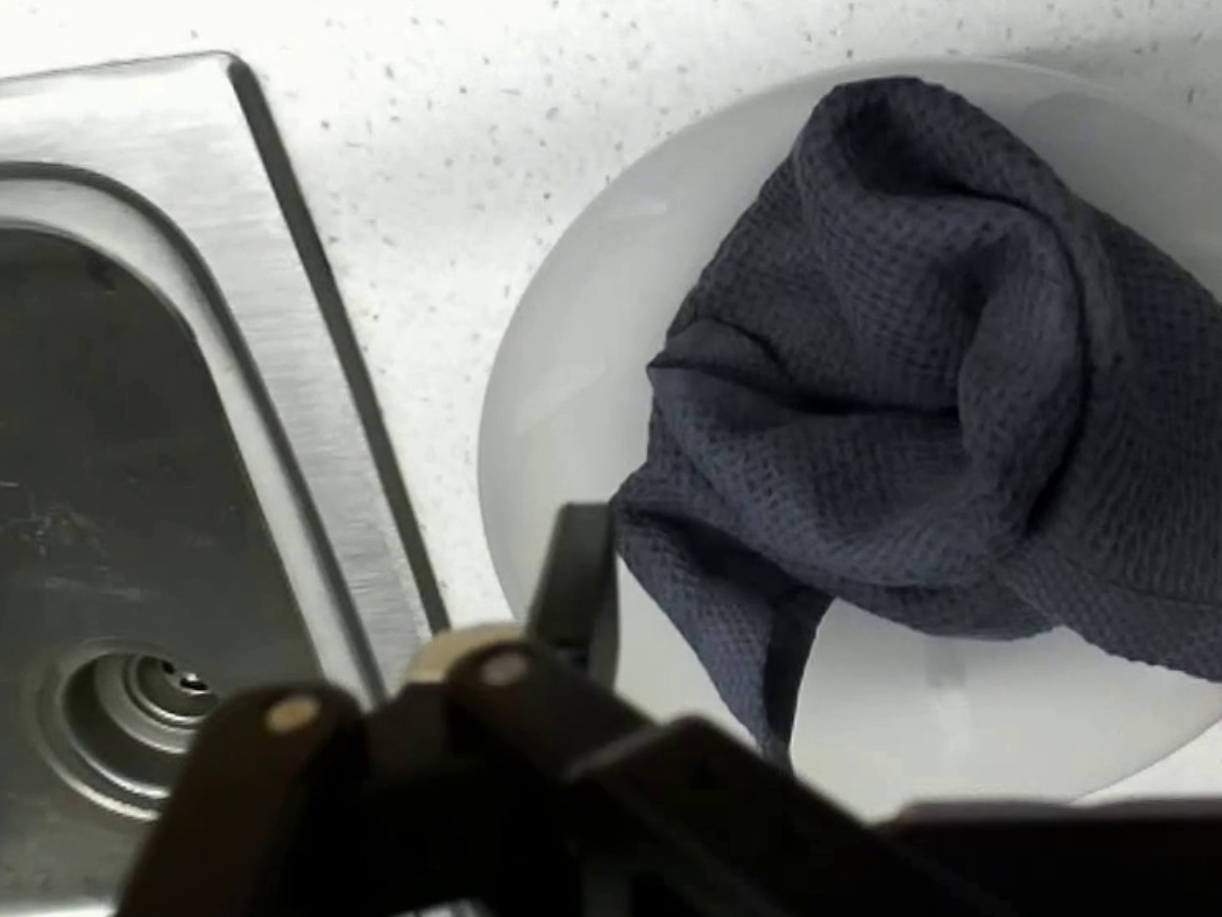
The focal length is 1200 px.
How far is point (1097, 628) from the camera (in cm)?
27.5
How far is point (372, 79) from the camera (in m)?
0.324
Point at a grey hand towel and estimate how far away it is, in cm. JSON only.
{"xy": [976, 416], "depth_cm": 26.6}
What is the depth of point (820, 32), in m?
0.314
